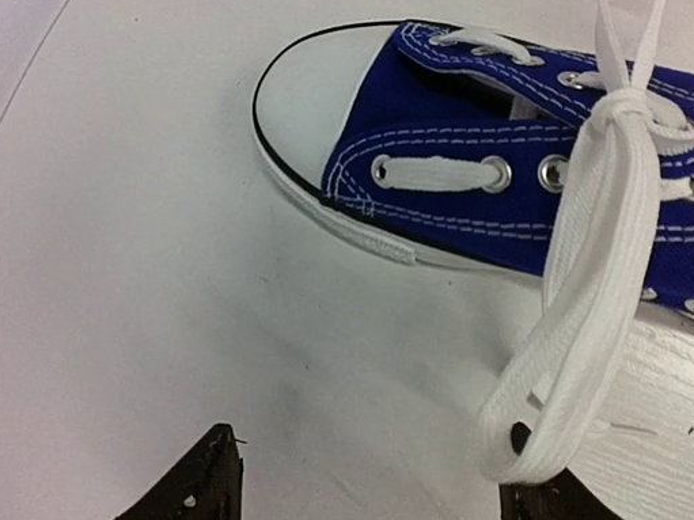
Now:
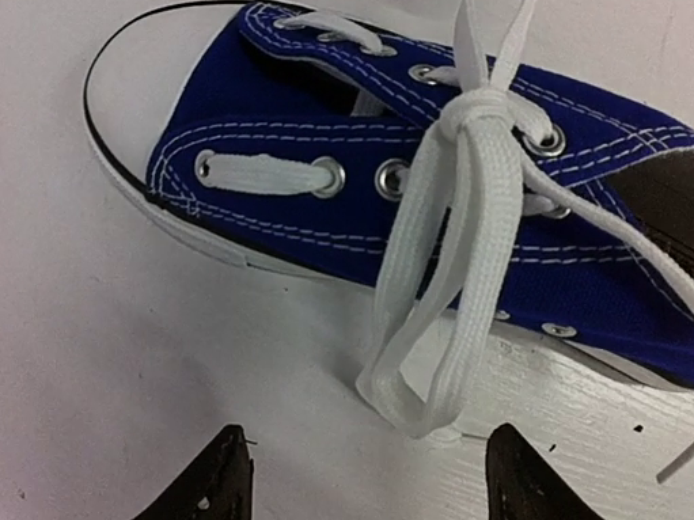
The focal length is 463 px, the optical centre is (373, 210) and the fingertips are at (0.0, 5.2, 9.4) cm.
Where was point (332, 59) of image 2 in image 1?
[489, 70]
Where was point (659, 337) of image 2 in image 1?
out of view
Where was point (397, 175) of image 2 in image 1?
[556, 169]
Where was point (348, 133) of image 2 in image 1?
[511, 135]
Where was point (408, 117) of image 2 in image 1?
[562, 118]
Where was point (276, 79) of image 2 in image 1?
[435, 89]
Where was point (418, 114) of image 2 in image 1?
[571, 115]
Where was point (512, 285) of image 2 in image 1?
[659, 263]
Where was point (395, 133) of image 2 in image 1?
[553, 133]
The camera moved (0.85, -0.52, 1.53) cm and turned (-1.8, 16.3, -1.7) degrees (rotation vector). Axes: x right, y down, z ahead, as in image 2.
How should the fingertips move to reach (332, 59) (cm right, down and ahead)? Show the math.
In image 1: (489, 70)
Lens distortion: too large to triangulate
Depth ≈ 10.9 cm
Right of the camera = (x - centre x) × depth / focal length = (332 - 373) × 10.9 / 463 = -1.0 cm
Down from the camera = (y - centre y) × depth / focal length = (59 - 210) × 10.9 / 463 = -3.6 cm
Offset = (right, down, depth) - fingertips = (-1.0, -3.6, 10.9) - (0.0, 5.2, 9.4) = (-1.0, -8.8, 1.5) cm
Would closing now pinch that exact spot? no
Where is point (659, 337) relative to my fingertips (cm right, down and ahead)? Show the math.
In image 1: out of view, so can't triangulate
Depth ≈ 8.6 cm
Right of the camera ≈ 6.3 cm
Down from the camera ≈ 2.8 cm
Offset = (right, down, depth) - fingertips = (6.3, 2.8, 8.6) - (0.0, 5.2, 9.4) = (6.3, -2.4, -0.8) cm
Would closing now pinch that exact spot? no
